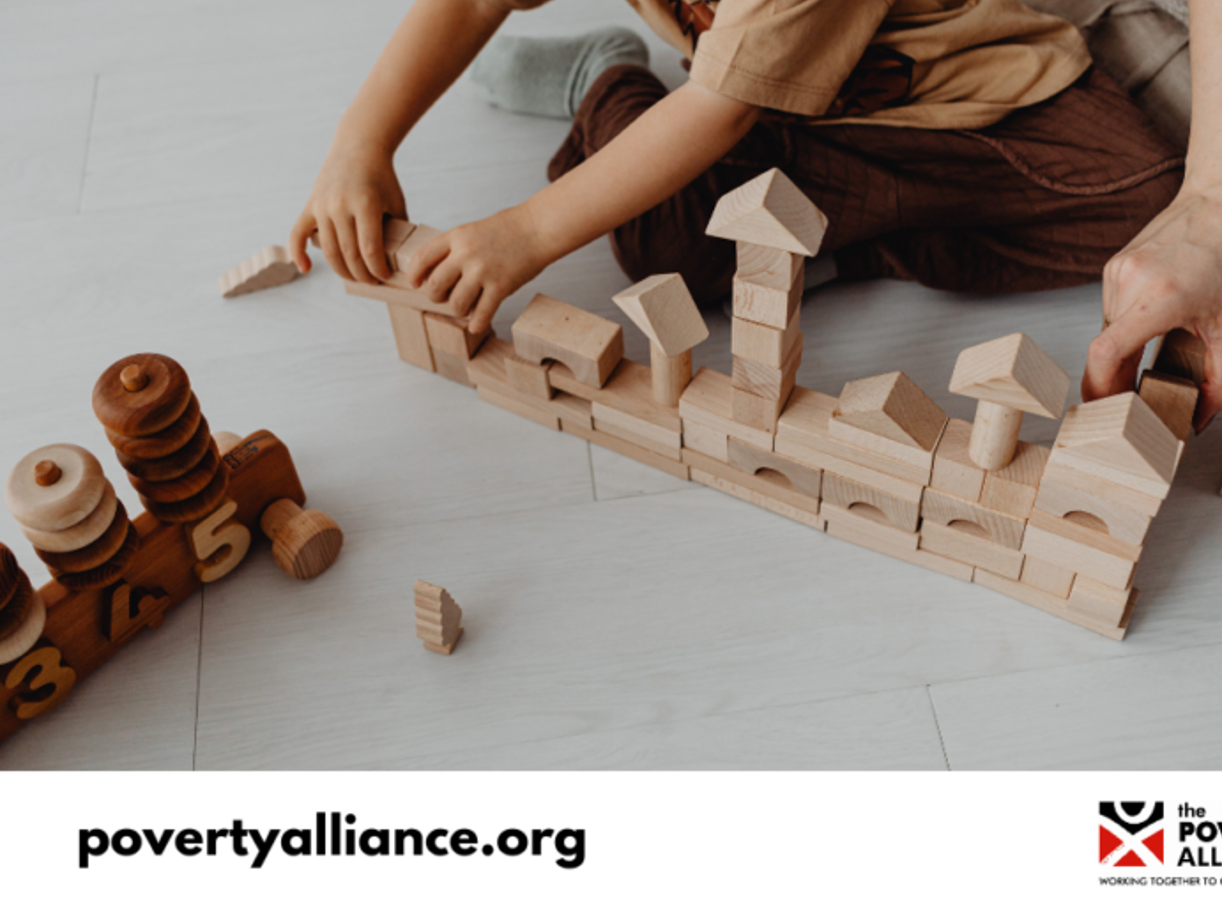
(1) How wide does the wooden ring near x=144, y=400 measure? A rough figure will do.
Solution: 5 centimetres.
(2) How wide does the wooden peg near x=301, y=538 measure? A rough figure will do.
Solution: 4 centimetres.
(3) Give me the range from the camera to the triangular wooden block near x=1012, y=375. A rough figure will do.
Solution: 82 centimetres.
